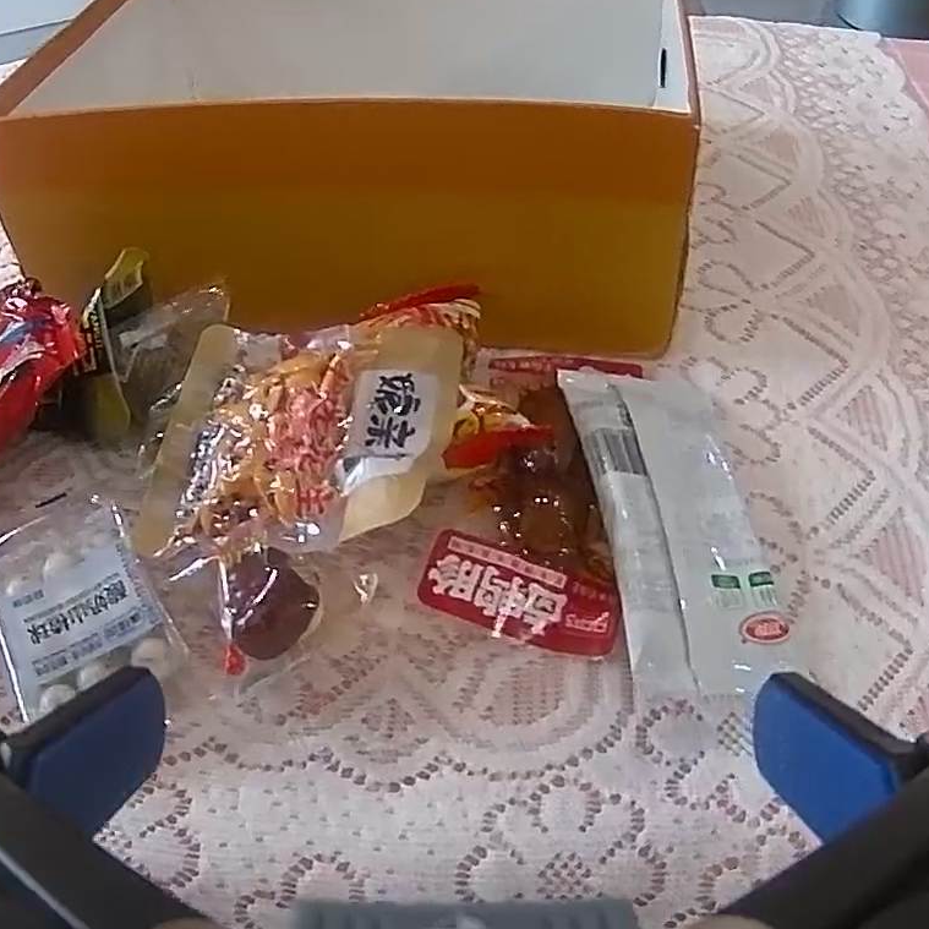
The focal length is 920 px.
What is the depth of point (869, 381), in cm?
36.5
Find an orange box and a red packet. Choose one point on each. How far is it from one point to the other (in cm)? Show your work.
Orange box: pixel (323, 125), depth ≈ 30.5 cm
Red packet: pixel (520, 600), depth ≈ 29.7 cm
Offset in the image plane ≈ 17.7 cm
Depth offset = 30.5 − 29.7 = 0.8 cm
Distance = √(offset in the image plane² + depth offset²) = √(17.7² + 0.8²) = 17.7 cm
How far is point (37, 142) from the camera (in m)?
0.32
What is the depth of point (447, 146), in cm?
30.7
